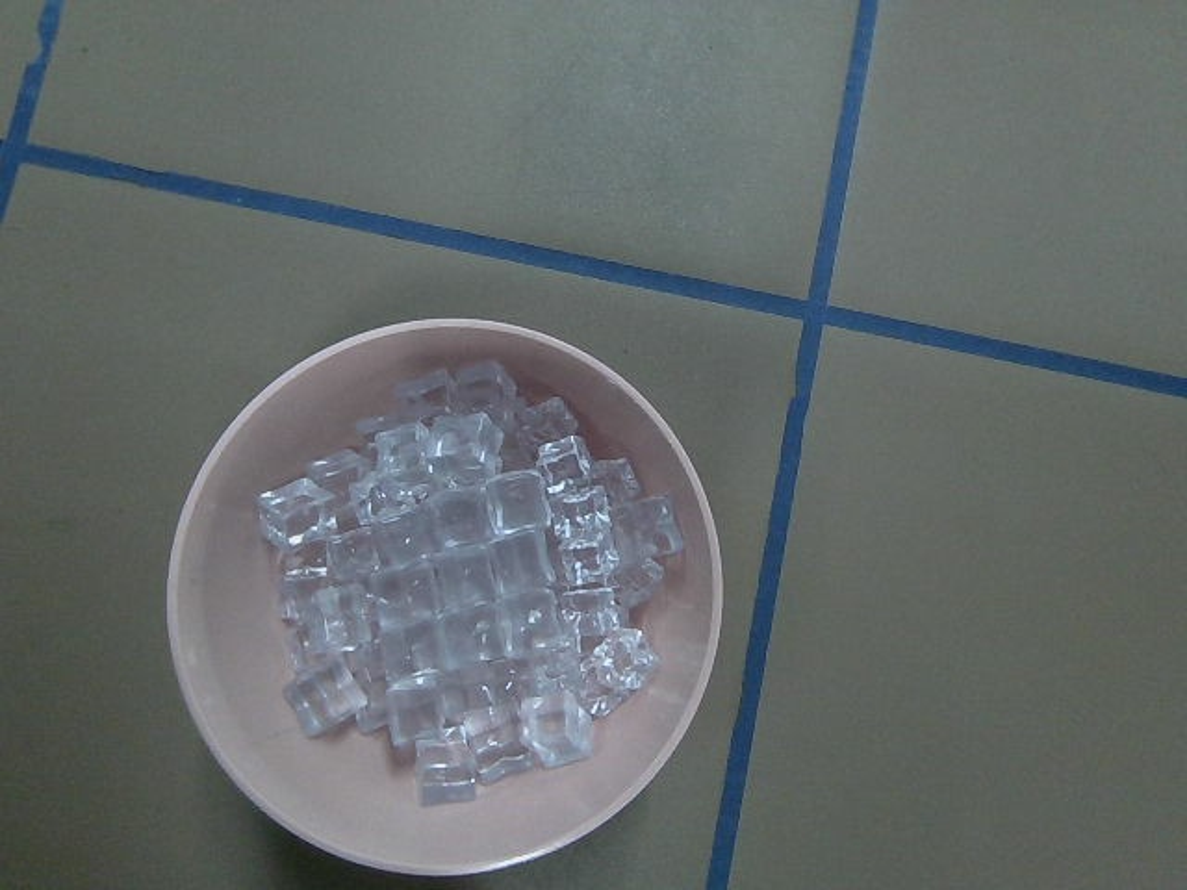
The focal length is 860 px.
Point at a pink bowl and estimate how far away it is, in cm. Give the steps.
Pixel: (340, 792)
Edges: (167, 597), (720, 597)
Span in the image = 720 - 167 = 553 px
Actual span ≈ 20.0 cm
Depth = focal length × actual span / span in the image = 860 × 20.0 / 553 = 31.1 cm
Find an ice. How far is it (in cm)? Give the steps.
Pixel: (559, 727)
Edges: (548, 695), (566, 763)
Span in the image = √((566 - 548)² + (763 - 695)²) = 70 px
Actual span ≈ 2.9 cm
Depth = focal length × actual span / span in the image = 860 × 2.9 / 70 = 35.6 cm
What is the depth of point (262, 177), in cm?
42.3
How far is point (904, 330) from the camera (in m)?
0.432
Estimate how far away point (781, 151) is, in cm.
43.7
